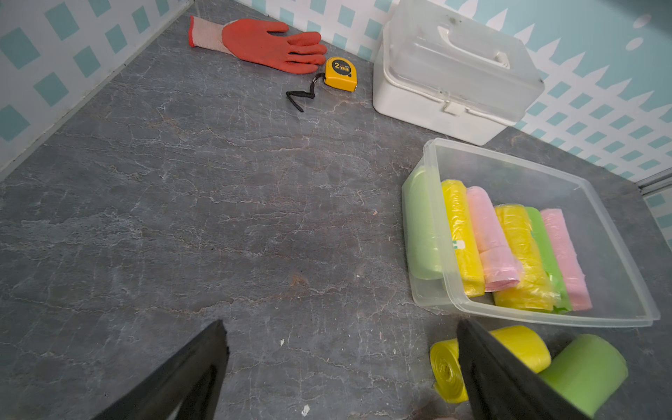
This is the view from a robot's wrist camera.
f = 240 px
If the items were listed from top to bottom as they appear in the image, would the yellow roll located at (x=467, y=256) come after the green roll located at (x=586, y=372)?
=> no
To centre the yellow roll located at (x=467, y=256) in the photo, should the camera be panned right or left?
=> right
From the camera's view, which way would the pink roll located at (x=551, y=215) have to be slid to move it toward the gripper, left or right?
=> left
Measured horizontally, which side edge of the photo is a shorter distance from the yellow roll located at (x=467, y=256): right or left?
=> right
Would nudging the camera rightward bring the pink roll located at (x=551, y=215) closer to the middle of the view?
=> yes
